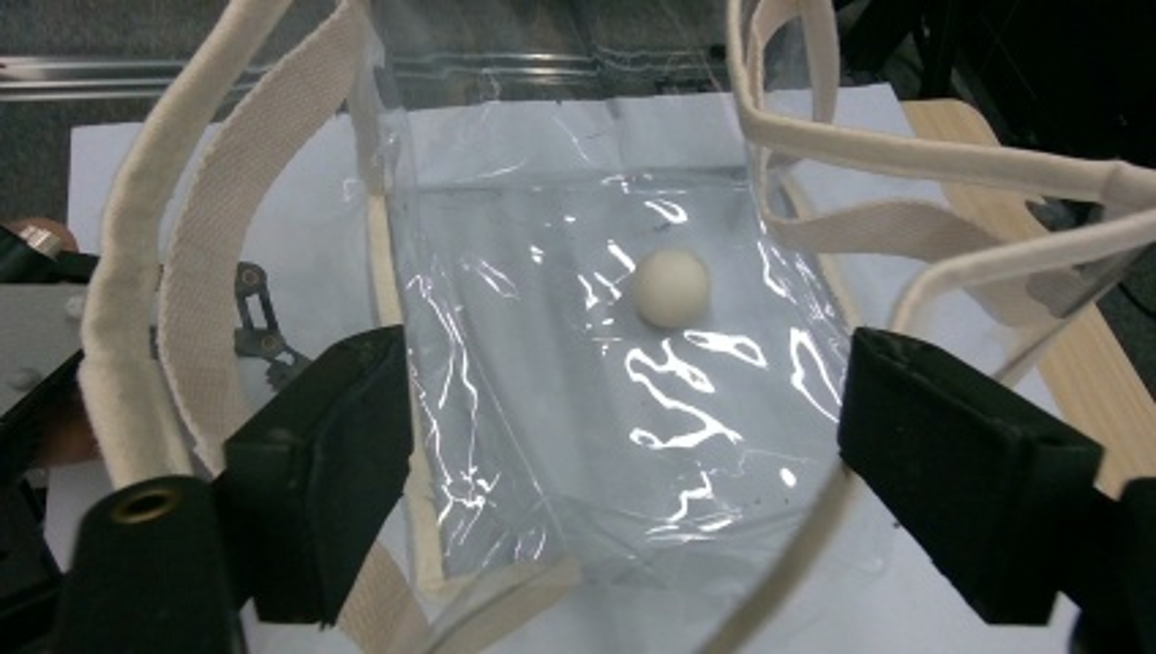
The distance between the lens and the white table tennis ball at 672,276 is 32 cm.
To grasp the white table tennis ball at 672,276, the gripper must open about 4 cm.
